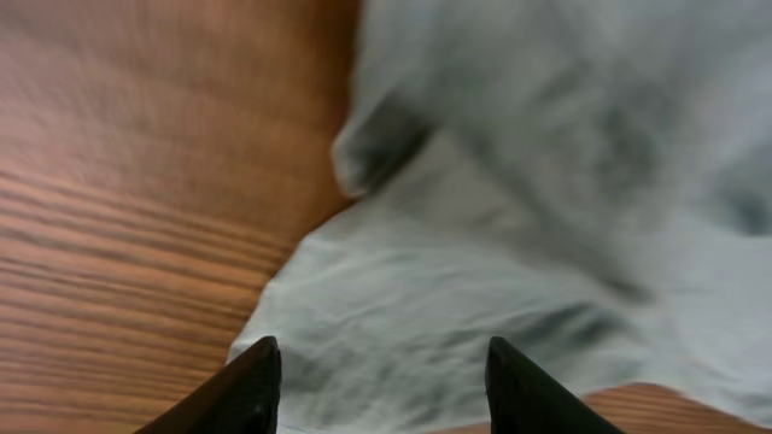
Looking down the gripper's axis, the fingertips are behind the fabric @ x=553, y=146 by 0.04 metres.
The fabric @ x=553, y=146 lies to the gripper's right.
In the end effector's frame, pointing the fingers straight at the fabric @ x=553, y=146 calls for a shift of 0.05 metres to the right and 0.04 metres up.
